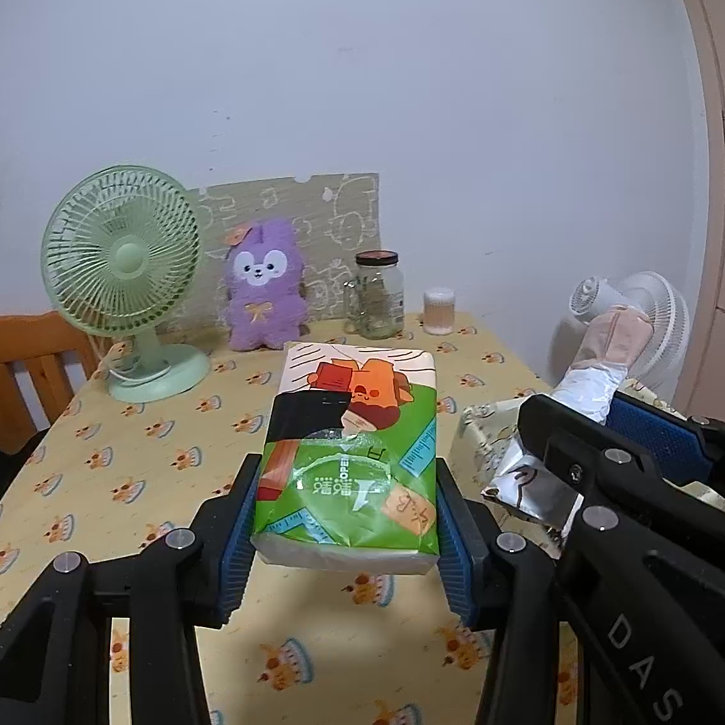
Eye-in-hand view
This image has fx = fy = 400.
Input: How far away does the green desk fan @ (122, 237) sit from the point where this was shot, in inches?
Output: 15.5in
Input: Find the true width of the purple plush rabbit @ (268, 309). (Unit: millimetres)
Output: 120mm
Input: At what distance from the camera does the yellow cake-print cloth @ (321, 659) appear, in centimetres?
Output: 20.3cm
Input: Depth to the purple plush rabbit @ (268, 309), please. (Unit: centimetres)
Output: 62.7cm
